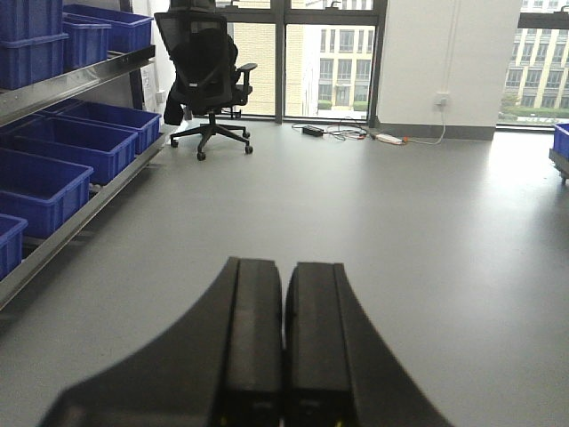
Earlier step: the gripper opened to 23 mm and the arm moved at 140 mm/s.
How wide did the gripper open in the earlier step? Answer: The gripper opened to 23 mm.
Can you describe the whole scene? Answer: The view looks across a wide, mostly bare grey floor in a bright room, with two dark gripper fingers in the foreground. Blue bins sit on a metal rack along the left side, and a black swivel chair stands by the windows at the back. Cables lie on the floor near the far wall, and buildings can be seen outside.
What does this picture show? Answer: A gripper's dark jaws point out over a mostly empty grey floor, with blue bins on a metal rack at the left and an office chair near the windows.
Which is closer to the camera if you compare the point at (465, 87) and the point at (154, 153)? Answer: The point at (154, 153)
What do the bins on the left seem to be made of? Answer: Blue plastic
Please report the distance between the lens and the point at (341, 198). Answer: ~2.45 metres
